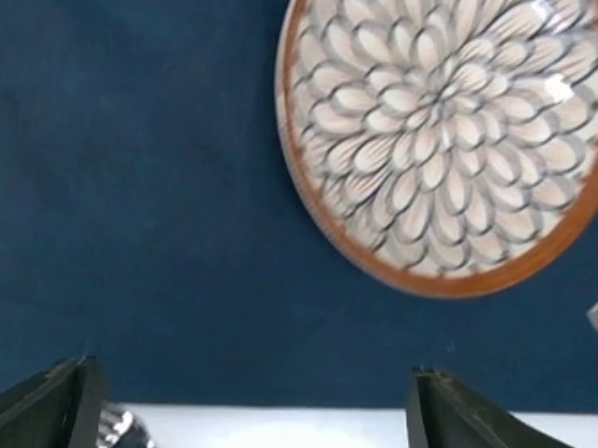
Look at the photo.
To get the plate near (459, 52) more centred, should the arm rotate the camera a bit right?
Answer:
yes
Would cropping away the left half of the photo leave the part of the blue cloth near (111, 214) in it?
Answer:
no
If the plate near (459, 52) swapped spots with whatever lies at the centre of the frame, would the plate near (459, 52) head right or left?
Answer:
left
